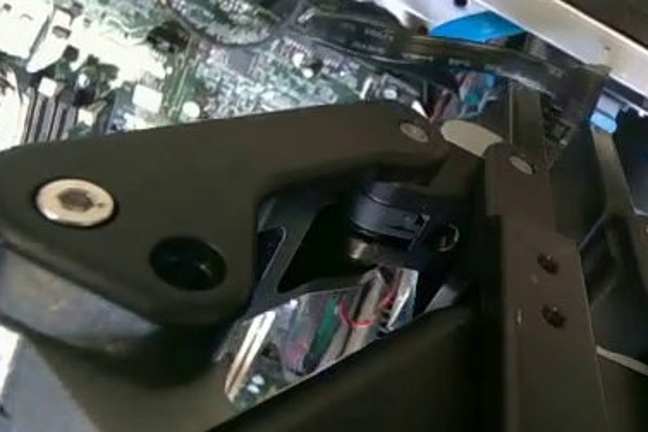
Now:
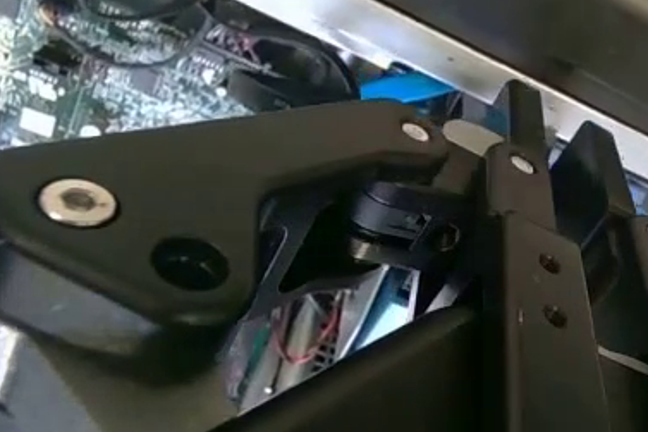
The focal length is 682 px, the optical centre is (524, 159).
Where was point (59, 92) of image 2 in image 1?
[167, 70]
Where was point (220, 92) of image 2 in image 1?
[307, 73]
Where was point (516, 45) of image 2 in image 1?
out of view
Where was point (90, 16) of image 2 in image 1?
[199, 0]
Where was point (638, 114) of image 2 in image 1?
out of view
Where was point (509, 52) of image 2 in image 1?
out of view
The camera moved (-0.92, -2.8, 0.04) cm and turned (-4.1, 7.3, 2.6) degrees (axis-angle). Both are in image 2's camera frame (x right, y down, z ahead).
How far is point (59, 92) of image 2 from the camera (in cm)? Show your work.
Same point in image 1: (167, 70)
Lens distortion: too large to triangulate
Depth ≈ 30.9 cm
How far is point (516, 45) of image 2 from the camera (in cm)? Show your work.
Same point in image 1: out of view, so can't triangulate
Depth ≈ 15.9 cm
